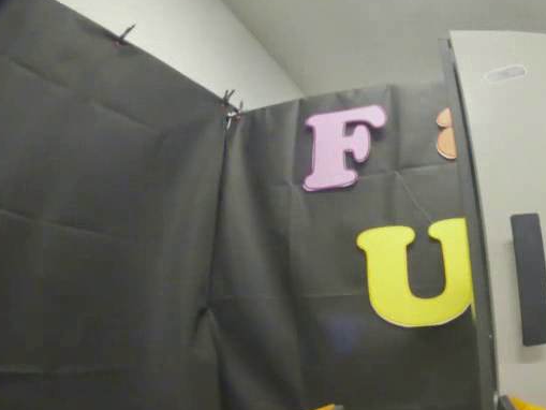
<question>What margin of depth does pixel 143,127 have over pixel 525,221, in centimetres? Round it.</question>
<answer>That's about 77 centimetres.</answer>
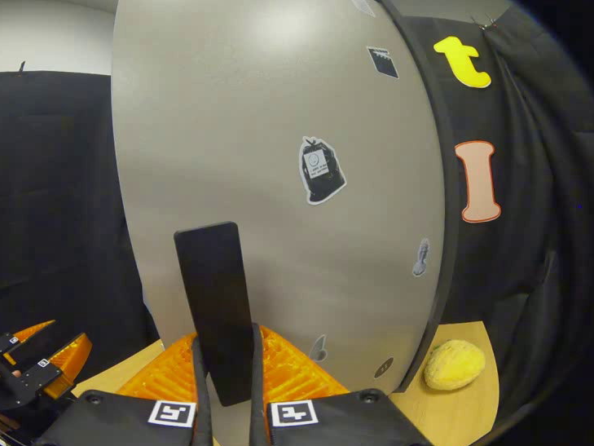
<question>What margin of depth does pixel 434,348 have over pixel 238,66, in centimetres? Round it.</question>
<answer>That's about 48 centimetres.</answer>
